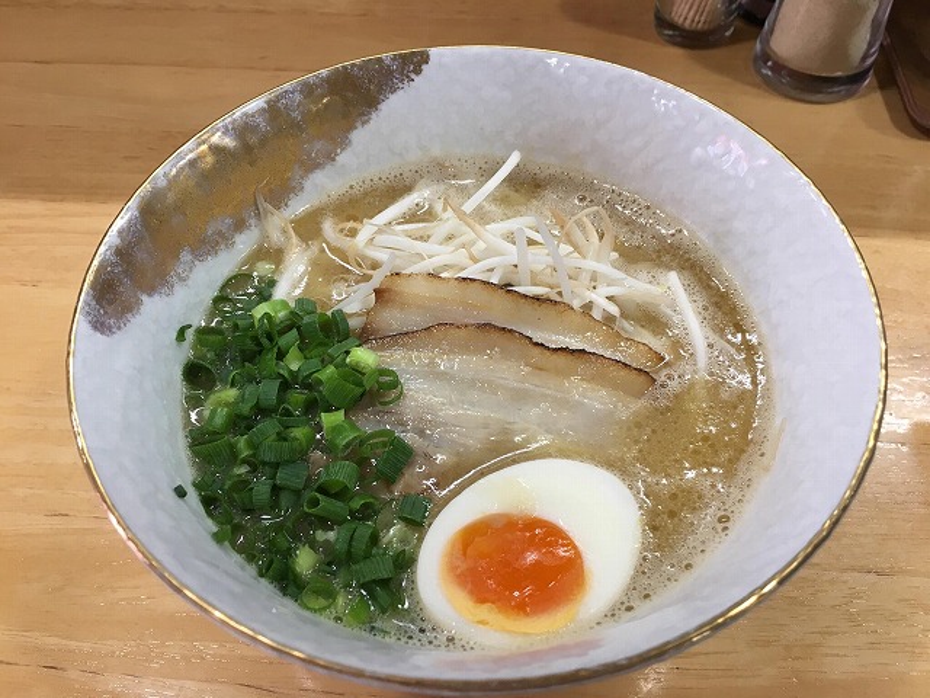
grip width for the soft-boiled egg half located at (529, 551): 4 cm.
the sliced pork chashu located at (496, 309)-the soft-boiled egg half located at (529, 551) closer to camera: The soft-boiled egg half.
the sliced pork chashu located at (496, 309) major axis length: 8 cm.
